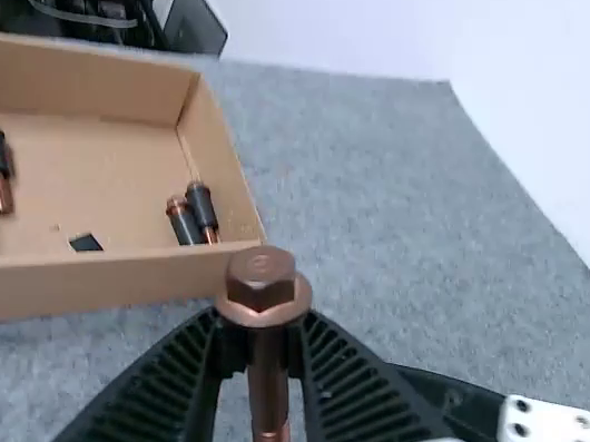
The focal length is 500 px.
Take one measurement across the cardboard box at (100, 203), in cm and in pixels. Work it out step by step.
Real span ≈ 17.9 cm
Edge pixels: (100, 52), (100, 306)
Apparent span = 306 − 52 = 254 px
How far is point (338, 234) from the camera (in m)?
0.464
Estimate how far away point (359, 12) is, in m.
0.761
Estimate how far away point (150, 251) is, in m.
0.284
